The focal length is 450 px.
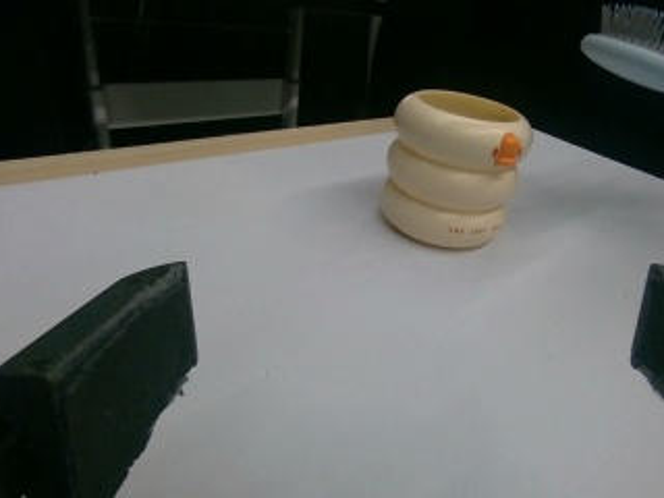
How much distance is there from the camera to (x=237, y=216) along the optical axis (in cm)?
34.9

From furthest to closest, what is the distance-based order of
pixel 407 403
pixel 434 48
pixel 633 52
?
1. pixel 434 48
2. pixel 633 52
3. pixel 407 403

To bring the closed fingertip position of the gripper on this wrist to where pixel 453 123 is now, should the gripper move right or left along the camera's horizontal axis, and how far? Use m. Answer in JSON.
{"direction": "right", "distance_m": 0.061}

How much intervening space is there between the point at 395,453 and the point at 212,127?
71.87 inches

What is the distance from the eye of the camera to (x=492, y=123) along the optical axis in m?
0.291

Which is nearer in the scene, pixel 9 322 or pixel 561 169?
pixel 9 322

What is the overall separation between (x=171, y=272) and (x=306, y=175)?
35.1cm

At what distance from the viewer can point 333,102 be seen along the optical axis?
2.278 metres

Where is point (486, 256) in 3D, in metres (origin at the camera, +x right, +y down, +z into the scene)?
(0.121, 0.006, 0.343)

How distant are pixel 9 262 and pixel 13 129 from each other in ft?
3.946

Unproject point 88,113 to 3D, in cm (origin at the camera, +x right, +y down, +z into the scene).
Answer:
(-76.3, -42.9, 148.9)

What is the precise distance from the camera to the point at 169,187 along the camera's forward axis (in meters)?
0.376

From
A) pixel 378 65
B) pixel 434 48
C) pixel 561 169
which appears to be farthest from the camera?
pixel 378 65

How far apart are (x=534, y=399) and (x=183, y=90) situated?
1.692 metres

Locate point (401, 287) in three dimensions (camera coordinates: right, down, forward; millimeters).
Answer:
(47, 25, 296)

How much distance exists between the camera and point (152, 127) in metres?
1.699

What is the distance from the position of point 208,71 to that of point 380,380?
172.7cm

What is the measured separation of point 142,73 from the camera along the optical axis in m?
1.609

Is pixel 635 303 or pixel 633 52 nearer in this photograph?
pixel 633 52

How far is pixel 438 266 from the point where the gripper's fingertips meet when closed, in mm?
218

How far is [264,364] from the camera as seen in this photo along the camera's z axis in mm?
231

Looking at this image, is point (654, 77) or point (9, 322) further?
point (654, 77)

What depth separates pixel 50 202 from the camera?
33.5 cm

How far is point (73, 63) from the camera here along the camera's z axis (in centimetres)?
138.3

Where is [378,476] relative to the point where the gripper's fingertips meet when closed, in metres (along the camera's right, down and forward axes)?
(-0.001, 0.087, 0.073)

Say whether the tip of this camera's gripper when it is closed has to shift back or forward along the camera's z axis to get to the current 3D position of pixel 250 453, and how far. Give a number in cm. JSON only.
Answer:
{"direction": "forward", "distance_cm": 7.7}

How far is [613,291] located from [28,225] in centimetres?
41.2
